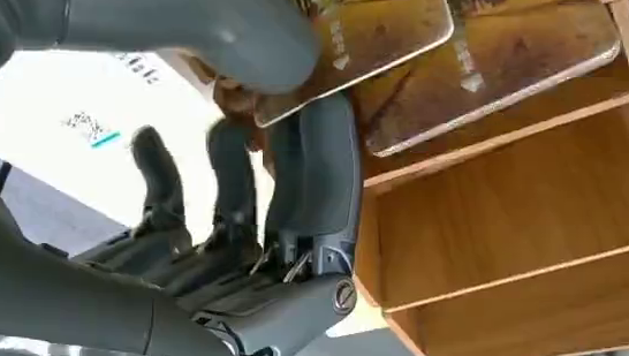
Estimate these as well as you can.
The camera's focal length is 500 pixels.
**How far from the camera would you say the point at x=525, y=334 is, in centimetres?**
Somewhere near 18.6 cm.

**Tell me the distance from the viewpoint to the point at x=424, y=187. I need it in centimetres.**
Estimated at 21.2 cm.

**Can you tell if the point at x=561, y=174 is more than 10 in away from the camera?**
Nope

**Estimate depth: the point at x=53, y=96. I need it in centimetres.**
About 22.4 cm.

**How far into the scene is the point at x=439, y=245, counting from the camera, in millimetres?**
Looks like 194 mm.

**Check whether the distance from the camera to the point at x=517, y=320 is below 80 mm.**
Nope

